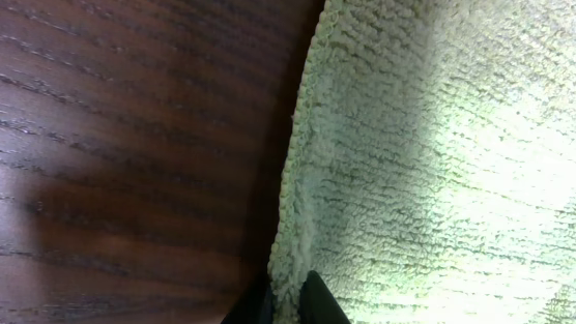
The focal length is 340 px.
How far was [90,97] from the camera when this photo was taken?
65mm

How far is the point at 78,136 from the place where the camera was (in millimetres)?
66

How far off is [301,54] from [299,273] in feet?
0.190

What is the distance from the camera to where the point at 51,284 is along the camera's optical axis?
71 millimetres

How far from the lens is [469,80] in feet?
0.344

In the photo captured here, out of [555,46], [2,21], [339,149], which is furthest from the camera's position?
[555,46]

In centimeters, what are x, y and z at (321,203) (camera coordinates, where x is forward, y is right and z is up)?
(9.3, 0.9, -1.1)

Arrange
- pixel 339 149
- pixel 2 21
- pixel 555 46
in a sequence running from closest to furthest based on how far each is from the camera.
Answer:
pixel 2 21, pixel 339 149, pixel 555 46

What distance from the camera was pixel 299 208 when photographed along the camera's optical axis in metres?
0.090

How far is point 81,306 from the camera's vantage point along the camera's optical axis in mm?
75

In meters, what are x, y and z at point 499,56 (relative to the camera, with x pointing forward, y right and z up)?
(0.108, 0.067, 0.034)

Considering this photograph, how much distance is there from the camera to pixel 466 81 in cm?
10.5

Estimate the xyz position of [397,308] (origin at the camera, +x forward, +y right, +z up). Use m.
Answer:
(0.113, 0.037, -0.050)

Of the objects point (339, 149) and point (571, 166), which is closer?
point (339, 149)

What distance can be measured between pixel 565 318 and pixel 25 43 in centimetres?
23.1

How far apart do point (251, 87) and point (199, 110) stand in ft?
0.043

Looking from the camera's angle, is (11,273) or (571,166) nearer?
(11,273)

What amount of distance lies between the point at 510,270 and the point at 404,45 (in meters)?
0.106

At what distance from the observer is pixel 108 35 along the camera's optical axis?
0.208ft

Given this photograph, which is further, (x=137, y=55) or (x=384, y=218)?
(x=384, y=218)

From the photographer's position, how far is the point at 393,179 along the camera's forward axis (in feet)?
0.333

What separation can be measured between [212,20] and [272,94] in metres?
0.021
